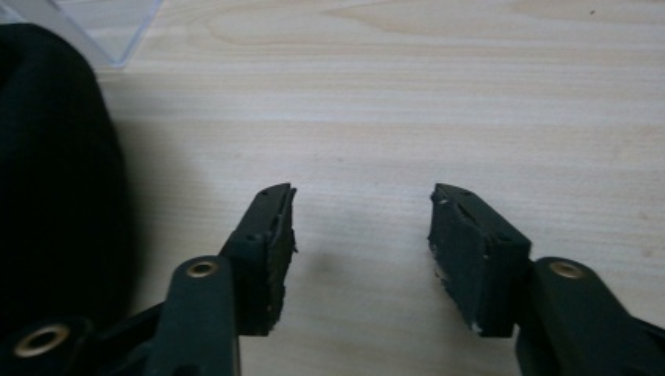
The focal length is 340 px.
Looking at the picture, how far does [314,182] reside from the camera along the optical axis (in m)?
0.132

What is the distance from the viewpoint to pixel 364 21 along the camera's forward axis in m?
0.167

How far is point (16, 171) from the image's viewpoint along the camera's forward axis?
3.65 inches

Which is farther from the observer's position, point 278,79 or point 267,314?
point 278,79

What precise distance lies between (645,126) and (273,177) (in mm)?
133

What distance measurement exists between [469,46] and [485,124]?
0.137ft

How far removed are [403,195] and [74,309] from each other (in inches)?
4.10

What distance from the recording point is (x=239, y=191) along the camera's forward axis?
0.137 meters

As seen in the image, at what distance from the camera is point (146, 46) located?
0.196 m

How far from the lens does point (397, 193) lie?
4.85 inches

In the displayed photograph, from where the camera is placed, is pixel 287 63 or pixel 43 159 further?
pixel 287 63

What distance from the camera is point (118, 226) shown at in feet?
0.423

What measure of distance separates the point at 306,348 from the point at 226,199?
6.5 cm

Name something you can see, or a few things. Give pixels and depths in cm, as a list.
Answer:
- cap [54, 171]: 10.4 cm

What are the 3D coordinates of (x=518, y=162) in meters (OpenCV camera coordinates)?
(0.065, -0.009, 0.119)

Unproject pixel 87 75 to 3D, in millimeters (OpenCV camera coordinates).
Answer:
(-97, -44, 134)

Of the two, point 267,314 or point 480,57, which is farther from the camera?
point 480,57

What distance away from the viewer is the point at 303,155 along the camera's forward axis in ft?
0.455
